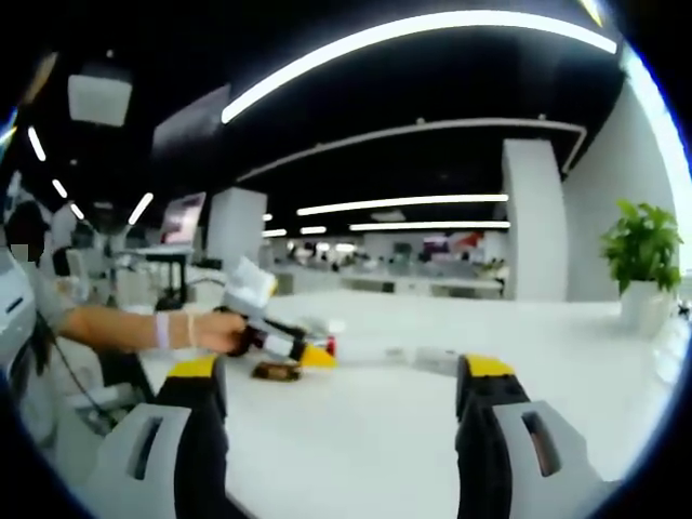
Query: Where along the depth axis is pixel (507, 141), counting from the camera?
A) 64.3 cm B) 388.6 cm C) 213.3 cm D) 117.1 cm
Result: C
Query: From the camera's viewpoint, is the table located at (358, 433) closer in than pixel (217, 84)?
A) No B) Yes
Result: B
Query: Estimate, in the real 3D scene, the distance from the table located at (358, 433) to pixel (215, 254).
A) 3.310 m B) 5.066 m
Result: B
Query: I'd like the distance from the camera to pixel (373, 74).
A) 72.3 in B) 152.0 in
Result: A
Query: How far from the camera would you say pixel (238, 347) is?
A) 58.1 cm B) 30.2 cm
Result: B
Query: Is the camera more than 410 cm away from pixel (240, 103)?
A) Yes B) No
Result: B
